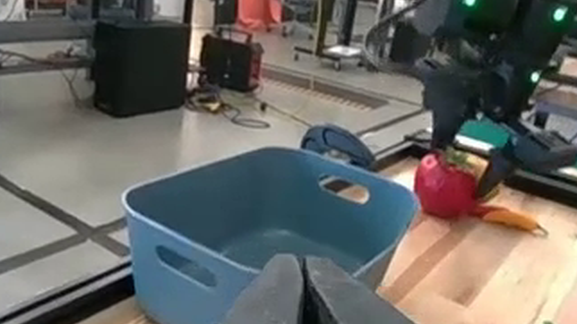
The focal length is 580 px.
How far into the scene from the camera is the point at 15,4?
14.190ft

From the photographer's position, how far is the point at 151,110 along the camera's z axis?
4072 mm

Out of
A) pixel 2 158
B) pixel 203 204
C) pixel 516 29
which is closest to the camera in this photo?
pixel 203 204

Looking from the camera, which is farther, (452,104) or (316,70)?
(316,70)

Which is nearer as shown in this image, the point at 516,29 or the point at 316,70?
the point at 516,29

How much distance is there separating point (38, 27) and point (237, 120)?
144.4 centimetres

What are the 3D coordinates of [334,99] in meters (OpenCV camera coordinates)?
(0.380, -0.535, 5.049)

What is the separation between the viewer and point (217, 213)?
462 mm

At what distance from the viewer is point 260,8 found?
5.35m

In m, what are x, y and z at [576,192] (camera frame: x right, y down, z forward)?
(0.349, 0.038, 0.726)

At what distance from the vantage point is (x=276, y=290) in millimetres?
85

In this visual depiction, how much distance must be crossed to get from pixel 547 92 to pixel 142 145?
2.34 m

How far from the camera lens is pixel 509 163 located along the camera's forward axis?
56.1 centimetres

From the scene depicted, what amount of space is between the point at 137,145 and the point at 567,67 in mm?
2348

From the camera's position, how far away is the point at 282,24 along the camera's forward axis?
5601mm

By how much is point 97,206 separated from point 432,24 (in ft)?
7.61

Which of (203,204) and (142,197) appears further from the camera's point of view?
(203,204)

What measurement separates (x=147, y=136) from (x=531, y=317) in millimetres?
3305

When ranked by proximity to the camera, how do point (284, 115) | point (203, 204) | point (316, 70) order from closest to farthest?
point (203, 204)
point (284, 115)
point (316, 70)

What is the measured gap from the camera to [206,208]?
450 mm

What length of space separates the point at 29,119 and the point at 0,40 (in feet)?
1.65

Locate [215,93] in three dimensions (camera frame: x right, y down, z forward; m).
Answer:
(-0.591, -0.543, 4.659)

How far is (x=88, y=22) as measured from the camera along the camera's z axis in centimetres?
379.4
